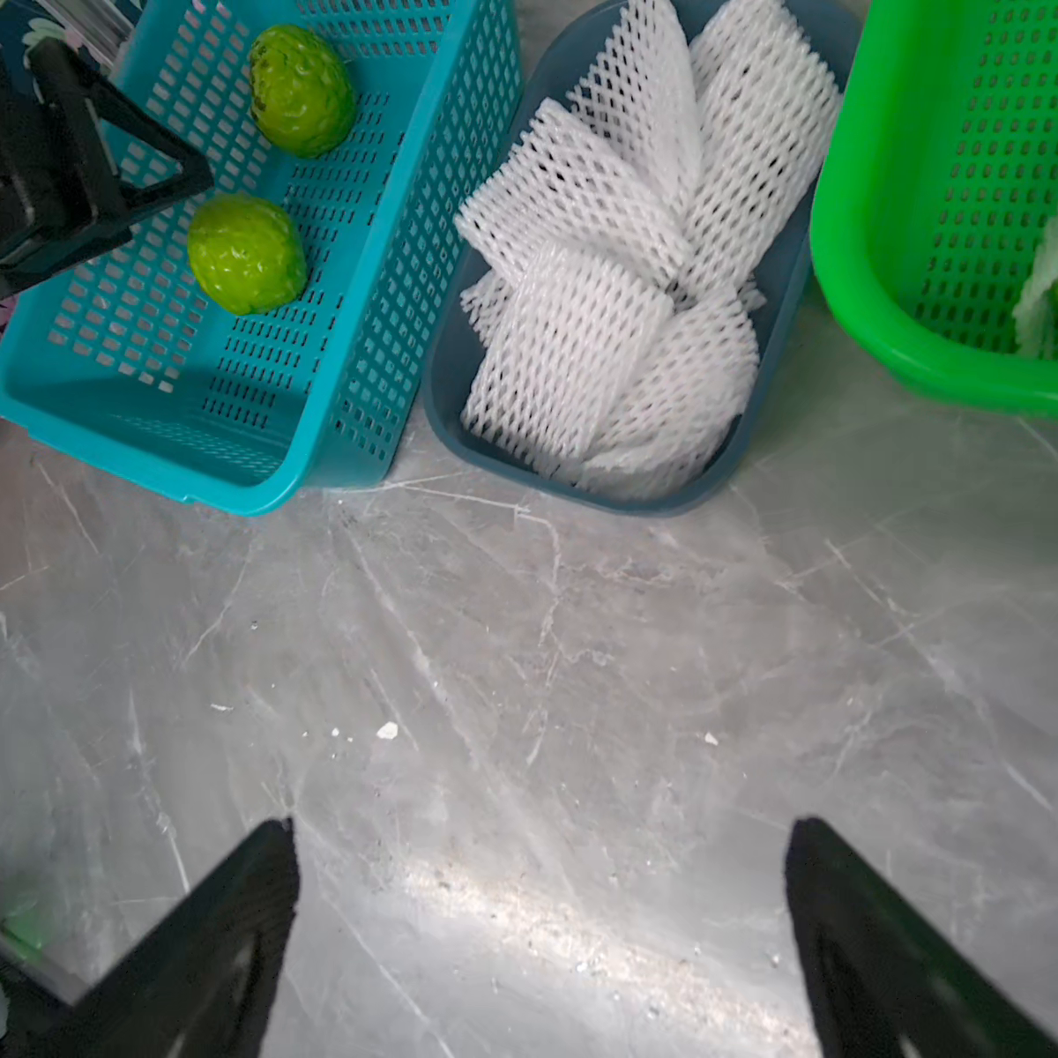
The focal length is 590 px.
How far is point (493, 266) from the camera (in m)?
0.294
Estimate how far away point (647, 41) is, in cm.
28.1
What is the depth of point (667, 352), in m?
0.278
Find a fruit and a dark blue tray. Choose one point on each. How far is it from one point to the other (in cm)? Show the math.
Fruit: at (300, 78), depth ≈ 39.9 cm
Dark blue tray: at (588, 38), depth ≈ 31.0 cm
Offset in the image plane ≈ 19.0 cm
Depth offset = 39.9 - 31.0 = 8.9 cm
Straight-line distance = sqrt(offset in the image plane^2 + depth offset^2) = sqrt(19.0^2 + 8.9^2) = 21.0 cm
